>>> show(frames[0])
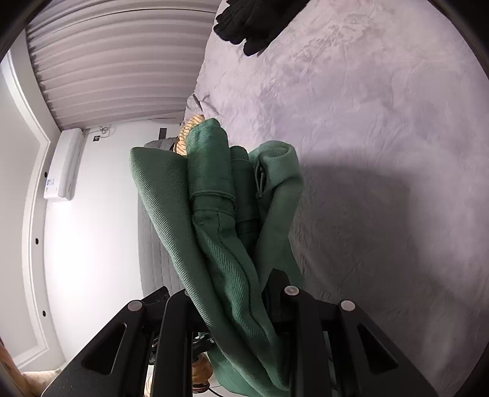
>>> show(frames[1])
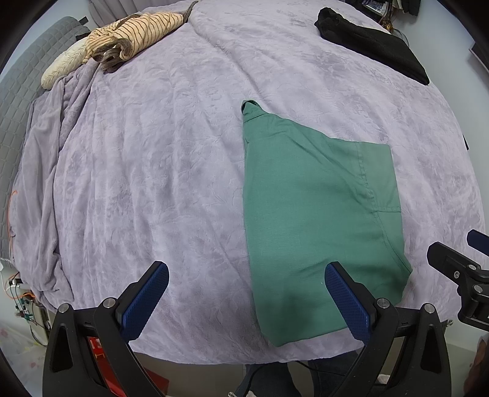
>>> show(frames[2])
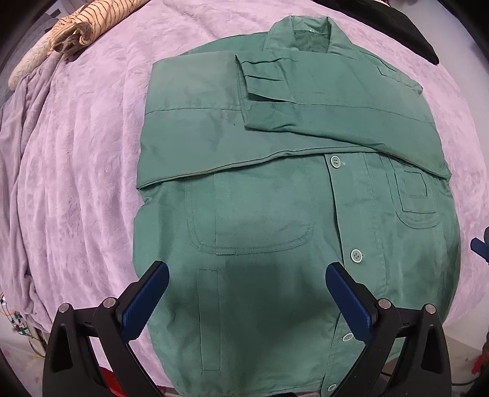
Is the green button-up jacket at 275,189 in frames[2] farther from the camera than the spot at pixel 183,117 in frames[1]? no
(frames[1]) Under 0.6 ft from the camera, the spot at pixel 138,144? no
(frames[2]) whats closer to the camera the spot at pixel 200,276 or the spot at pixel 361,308 the spot at pixel 361,308
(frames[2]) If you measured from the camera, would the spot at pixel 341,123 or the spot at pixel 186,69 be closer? the spot at pixel 341,123
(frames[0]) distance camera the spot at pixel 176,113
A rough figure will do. ~7 ft
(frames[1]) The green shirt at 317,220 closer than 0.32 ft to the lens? no
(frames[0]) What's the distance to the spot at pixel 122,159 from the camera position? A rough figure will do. ~6 ft
